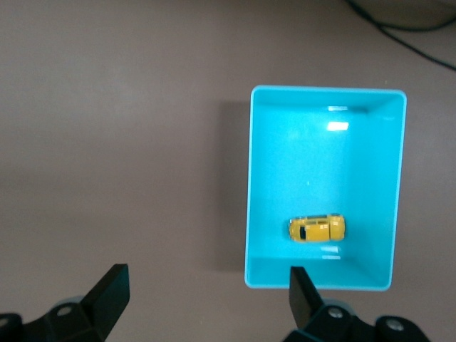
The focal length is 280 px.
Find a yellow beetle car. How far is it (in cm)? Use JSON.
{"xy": [320, 228], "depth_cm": 51.1}
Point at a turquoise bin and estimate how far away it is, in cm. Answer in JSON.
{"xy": [325, 156], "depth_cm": 52.9}
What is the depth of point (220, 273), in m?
0.55
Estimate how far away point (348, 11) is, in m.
0.51
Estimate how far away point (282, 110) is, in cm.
52.2
